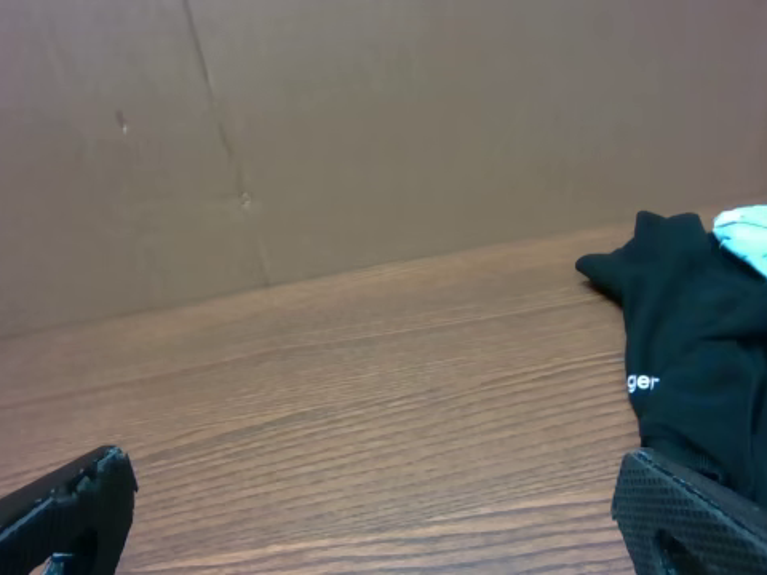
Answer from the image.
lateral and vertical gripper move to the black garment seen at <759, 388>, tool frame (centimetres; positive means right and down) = [+24, +12]
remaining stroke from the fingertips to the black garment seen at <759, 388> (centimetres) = 19
